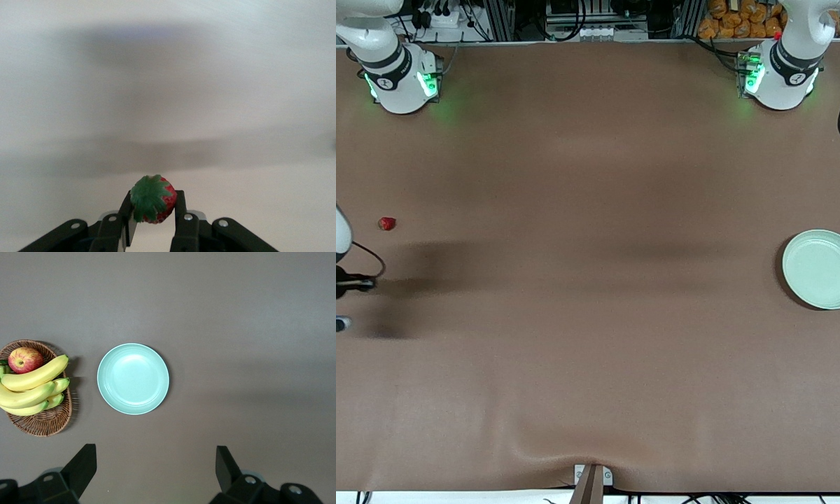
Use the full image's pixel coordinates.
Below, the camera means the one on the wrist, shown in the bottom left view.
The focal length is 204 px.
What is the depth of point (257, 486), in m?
0.100
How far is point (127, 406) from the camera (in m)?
0.583
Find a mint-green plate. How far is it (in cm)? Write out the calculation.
Location: (133, 379)
Endpoints: (97, 379), (169, 379)
Size in the image = 169 - 97 = 72 px
Physical size ≈ 20.1 cm
Distance = focal length * physical size / size in the image = 204 * 20.1 / 72 = 57.0 cm
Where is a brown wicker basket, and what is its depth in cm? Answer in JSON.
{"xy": [47, 422], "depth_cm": 60.8}
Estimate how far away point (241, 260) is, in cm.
51.5
